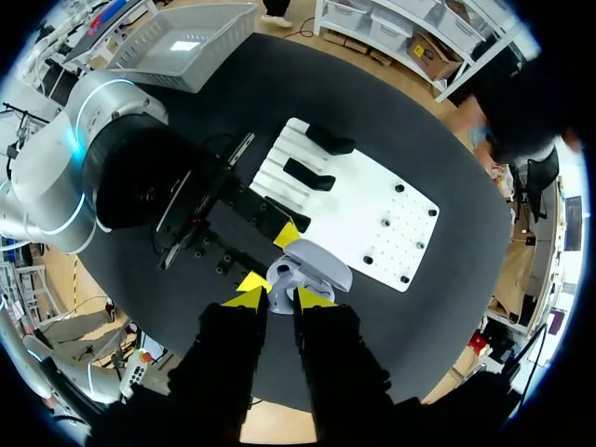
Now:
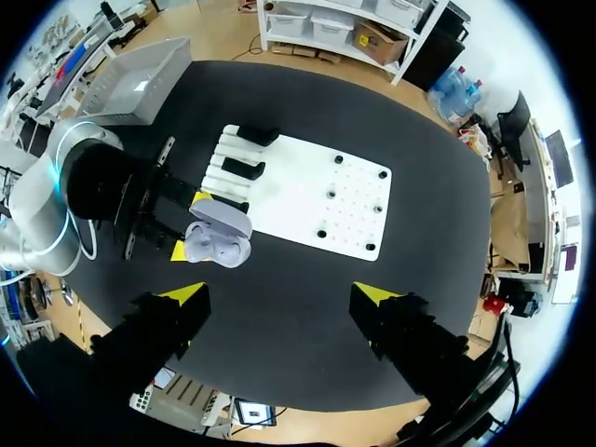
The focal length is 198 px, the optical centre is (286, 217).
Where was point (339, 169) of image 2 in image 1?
[397, 198]
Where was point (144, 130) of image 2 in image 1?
[185, 97]
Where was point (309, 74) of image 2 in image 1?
[382, 84]
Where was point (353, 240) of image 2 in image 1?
[392, 270]
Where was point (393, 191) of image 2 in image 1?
[436, 230]
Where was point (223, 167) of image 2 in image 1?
[285, 168]
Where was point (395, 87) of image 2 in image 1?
[438, 104]
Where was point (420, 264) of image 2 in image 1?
[437, 300]
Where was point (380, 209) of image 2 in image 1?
[422, 246]
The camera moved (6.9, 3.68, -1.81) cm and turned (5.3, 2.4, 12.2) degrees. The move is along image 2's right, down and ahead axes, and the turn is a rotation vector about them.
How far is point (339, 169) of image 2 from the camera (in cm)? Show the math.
In image 1: (397, 198)
Lens distortion: too large to triangulate
Estimated depth ≈ 29.7 cm
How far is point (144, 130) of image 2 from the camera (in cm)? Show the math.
In image 1: (185, 97)
Lens distortion: too large to triangulate
Estimated depth ≈ 31.1 cm
